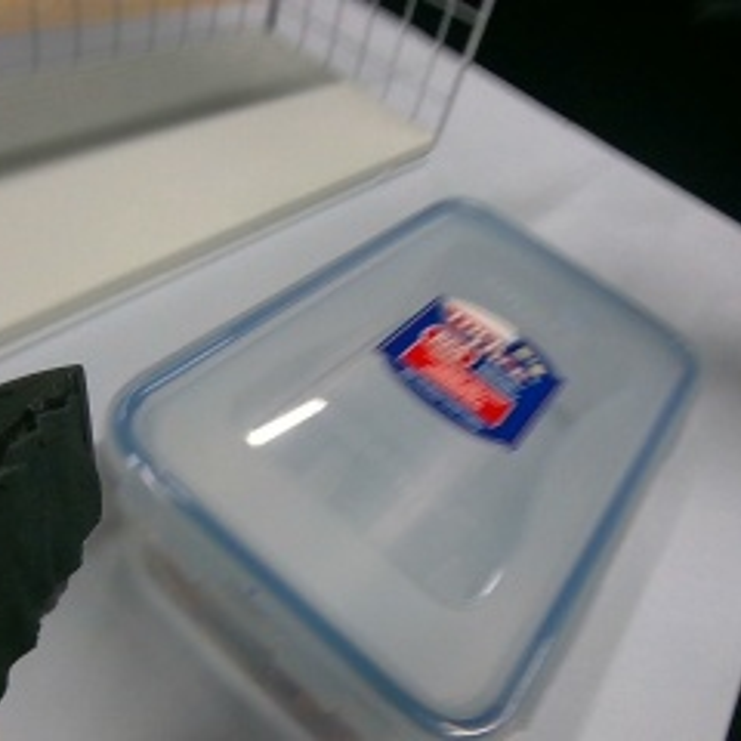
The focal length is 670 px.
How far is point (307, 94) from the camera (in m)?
0.423
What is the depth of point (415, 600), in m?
0.158
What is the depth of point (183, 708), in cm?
18.7
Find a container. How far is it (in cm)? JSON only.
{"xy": [387, 452], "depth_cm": 18.4}
